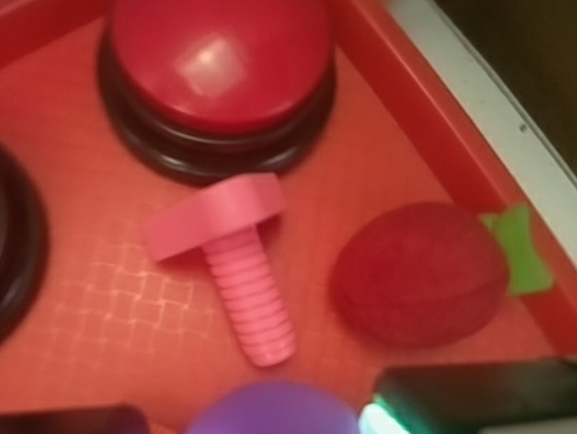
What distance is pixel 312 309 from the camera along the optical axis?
0.556 ft

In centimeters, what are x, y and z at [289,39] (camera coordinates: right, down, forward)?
(0.0, -5.7, 15.8)

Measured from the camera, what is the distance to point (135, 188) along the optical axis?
170 mm

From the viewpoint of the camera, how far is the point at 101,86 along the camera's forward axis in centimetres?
16.8

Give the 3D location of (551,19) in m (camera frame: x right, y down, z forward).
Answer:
(0.112, -0.085, 0.208)

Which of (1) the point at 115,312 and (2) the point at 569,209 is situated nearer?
(1) the point at 115,312

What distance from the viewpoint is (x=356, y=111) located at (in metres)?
0.199

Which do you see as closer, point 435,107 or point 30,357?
point 30,357

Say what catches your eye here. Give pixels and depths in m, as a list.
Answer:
- pink bolt [230, 265]: 0.144 m

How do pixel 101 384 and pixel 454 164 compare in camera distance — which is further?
pixel 454 164

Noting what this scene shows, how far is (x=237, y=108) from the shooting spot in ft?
0.490

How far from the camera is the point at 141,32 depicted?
0.486 ft

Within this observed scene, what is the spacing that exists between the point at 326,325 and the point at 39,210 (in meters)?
0.107

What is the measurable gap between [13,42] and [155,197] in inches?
3.15

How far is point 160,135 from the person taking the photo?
15.6 cm

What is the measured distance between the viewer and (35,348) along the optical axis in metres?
0.147

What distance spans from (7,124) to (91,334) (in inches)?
3.26

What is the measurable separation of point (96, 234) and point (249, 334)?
0.212 ft
